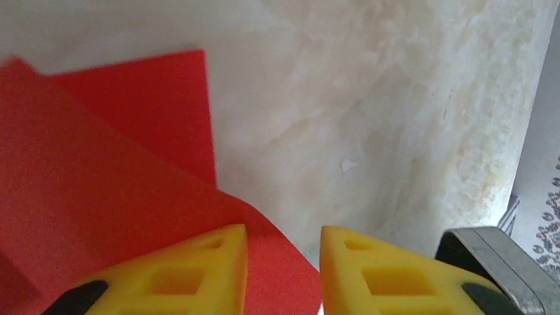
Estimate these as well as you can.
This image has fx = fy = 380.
Please give the three-axis offset from the jaws to the red paper at column 79, row 201. [centimetres]
Answer: Left by 4.3cm, then up by 1.9cm, then back by 0.7cm.
